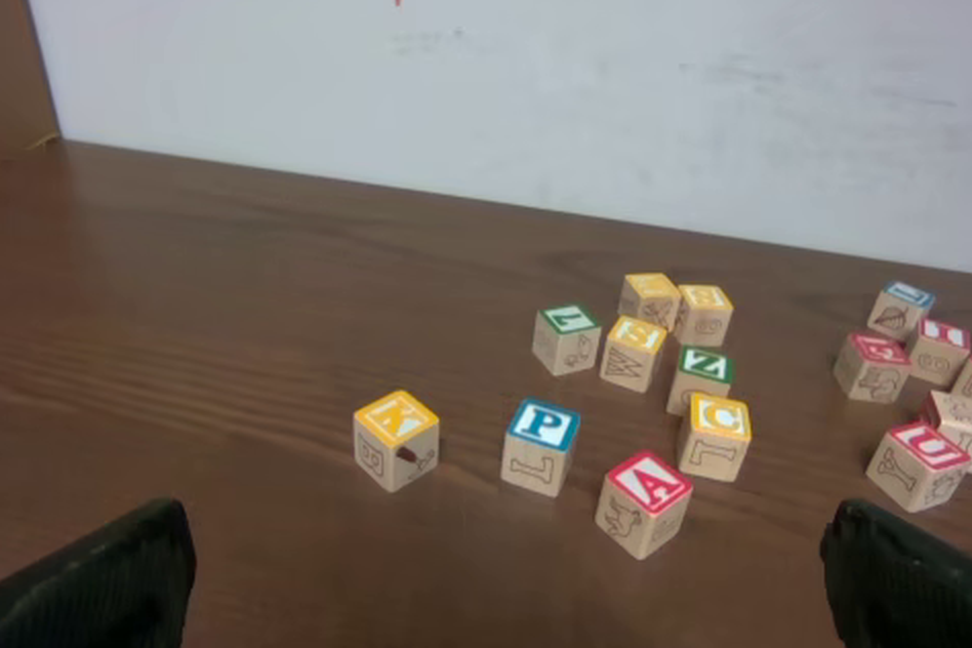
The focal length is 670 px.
Aligning the TCP with the yellow block at 396,415 requires a shift to the left.
Right now, the cube at 646,489 is 21.2 cm from the gripper tips.
Along where the gripper points, the separation between its tips and the yellow block at 396,415 is 19.0 cm.
